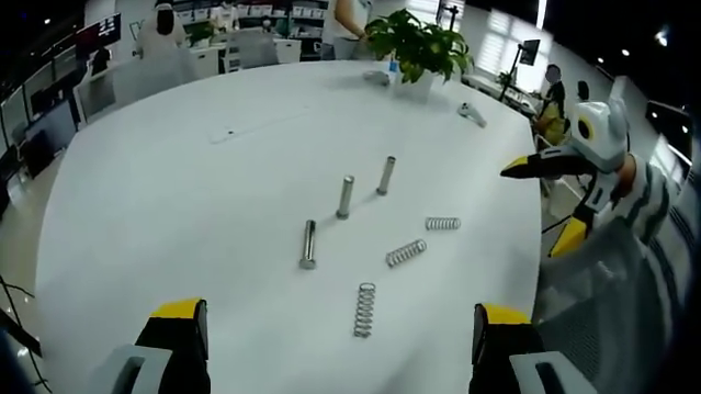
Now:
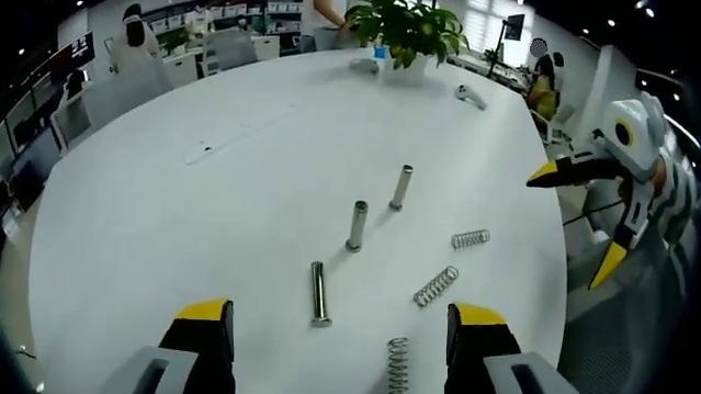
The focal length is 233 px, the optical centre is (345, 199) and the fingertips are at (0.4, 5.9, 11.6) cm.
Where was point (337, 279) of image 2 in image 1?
[325, 237]
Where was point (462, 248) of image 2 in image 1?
[434, 230]
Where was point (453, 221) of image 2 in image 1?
[429, 208]
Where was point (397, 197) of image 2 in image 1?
[383, 183]
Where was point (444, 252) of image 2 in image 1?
[417, 230]
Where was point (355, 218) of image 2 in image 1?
[344, 188]
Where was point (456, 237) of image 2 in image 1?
[430, 220]
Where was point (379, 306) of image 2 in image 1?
[355, 260]
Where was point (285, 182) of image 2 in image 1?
[293, 165]
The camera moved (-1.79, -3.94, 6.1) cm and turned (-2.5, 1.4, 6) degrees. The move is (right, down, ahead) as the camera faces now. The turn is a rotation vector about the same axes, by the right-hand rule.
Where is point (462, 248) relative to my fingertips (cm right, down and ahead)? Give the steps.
Same point in image 1: (434, 230)
Lens distortion: too large to triangulate
Depth ≈ 23.7 cm
Right of the camera ≈ 13.3 cm
Down from the camera ≈ 5.6 cm
From the fingertips = (right, down, depth) − fingertips = (13.3, 5.6, 23.7) − (0.4, 5.9, 11.6) = (12.9, -0.3, 12.1) cm
Between the fingers? no
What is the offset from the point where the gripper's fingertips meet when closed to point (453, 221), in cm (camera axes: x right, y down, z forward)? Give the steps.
Same point in image 1: (429, 208)
Lens distortion: small
Corrected for the turn = (429, 208) rotated by (2.5, -1.4, -6) degrees = (423, 189)
Parallax in y = 189 − 221 = -32 px
Pixels from centre = 189 − 199 = -10 px
Depth = (focal length × move down − pixels from centre × move ahead) / parallax = (233 × (-3.94) − (-10) × 6.1) / (-32) = (-918.02 − (-61)) / (-32) = -857.02 / (-32) = 26.8 cm
Right of the camera ≈ 13.5 cm
Down from the camera ≈ 2.7 cm
From the fingertips = (right, down, depth) − fingertips = (13.5, 2.7, 26.8) − (0.4, 5.9, 11.6) = (13.1, -3.2, 15.2) cm
Between the fingers? no
